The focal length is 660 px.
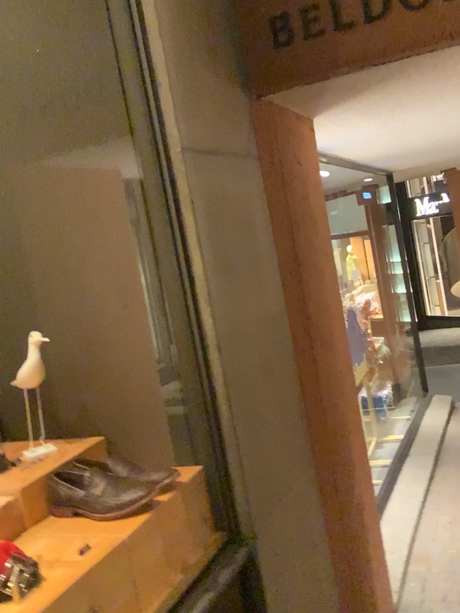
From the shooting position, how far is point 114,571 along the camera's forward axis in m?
1.38

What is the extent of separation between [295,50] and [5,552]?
5.10ft

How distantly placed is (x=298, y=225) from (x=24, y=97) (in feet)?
3.46

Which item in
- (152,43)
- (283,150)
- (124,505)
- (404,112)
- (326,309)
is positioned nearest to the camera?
(124,505)

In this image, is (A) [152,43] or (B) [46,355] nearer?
(A) [152,43]

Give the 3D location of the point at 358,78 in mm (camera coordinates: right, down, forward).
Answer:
(408, -727, 2076)

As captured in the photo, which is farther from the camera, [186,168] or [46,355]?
[46,355]

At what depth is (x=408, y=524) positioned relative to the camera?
380cm

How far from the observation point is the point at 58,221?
1787 mm

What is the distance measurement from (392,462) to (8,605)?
4.00 meters

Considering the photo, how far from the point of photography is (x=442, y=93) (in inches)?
101

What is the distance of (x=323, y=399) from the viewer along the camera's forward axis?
7.65 ft

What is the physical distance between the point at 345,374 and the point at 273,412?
0.63 m

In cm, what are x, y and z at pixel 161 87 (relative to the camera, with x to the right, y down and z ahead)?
(-17, -53, 160)

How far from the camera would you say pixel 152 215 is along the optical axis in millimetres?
1668

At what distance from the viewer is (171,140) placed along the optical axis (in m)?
1.62

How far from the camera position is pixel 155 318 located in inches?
67.5

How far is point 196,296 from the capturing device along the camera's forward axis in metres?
1.68

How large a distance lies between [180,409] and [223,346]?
0.64 ft

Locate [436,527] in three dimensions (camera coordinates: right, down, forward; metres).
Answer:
(1.15, 1.23, 3.72)

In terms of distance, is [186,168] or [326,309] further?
[326,309]

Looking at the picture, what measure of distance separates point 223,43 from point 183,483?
50.2 inches

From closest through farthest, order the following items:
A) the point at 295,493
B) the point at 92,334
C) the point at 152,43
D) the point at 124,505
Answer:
the point at 124,505 < the point at 152,43 < the point at 92,334 < the point at 295,493
